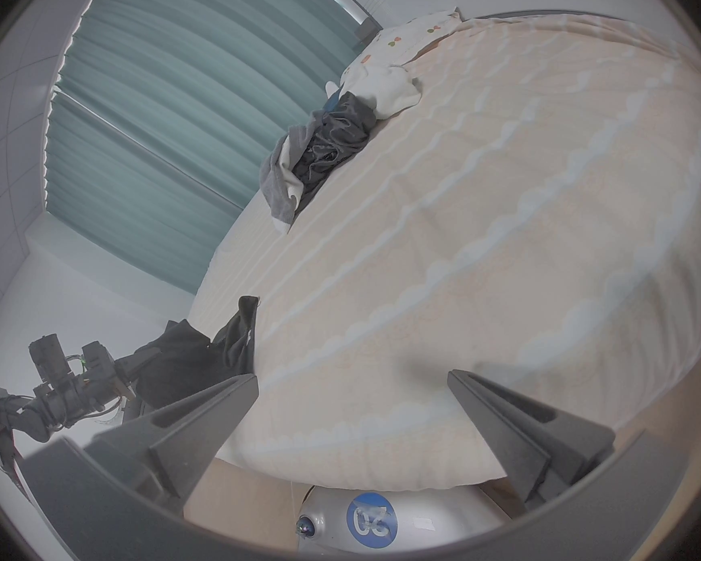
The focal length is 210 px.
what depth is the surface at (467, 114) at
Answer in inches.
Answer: roughly 7in
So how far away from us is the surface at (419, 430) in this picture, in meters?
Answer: roughly 0.11m
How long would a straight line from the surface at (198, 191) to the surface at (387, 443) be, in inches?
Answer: roughly 85in
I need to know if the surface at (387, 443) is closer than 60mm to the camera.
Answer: nope
